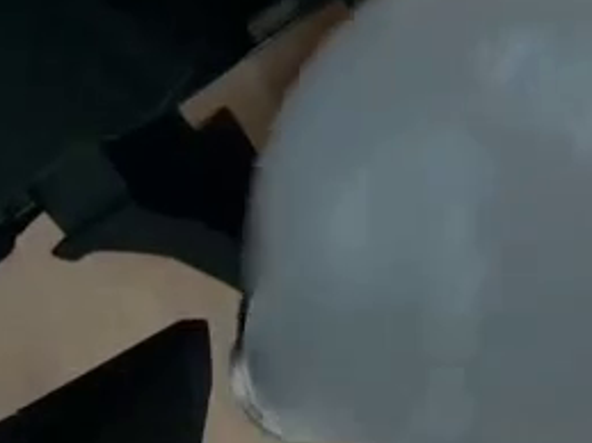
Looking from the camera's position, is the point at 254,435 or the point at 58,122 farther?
the point at 254,435

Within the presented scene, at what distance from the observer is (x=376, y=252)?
0.083 meters

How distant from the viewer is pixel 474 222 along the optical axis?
7.8 cm

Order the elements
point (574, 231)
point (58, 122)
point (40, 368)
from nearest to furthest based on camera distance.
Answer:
point (574, 231) < point (58, 122) < point (40, 368)

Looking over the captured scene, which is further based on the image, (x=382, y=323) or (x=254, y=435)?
(x=254, y=435)

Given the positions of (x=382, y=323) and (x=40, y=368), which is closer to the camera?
(x=382, y=323)

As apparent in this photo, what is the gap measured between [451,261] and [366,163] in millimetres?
14

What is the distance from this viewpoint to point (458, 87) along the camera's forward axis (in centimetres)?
7.7

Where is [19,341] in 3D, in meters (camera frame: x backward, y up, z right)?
(-0.281, -0.044, -0.100)

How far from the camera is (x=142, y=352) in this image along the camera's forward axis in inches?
3.67

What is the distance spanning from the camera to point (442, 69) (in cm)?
7.8

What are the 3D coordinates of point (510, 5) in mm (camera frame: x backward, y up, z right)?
(-77, 23, 23)

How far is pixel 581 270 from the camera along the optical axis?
75 mm

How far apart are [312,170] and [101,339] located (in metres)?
0.197

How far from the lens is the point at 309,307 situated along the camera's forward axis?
88 mm

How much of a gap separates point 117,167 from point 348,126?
0.285ft

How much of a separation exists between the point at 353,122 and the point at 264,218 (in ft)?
0.059

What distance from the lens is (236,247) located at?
0.176m

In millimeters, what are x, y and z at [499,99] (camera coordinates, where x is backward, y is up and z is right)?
(-76, 13, 21)

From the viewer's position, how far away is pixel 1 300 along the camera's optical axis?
0.281 meters

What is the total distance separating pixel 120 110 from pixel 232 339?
15.6 centimetres

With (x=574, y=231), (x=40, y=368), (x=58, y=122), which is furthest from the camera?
(x=40, y=368)
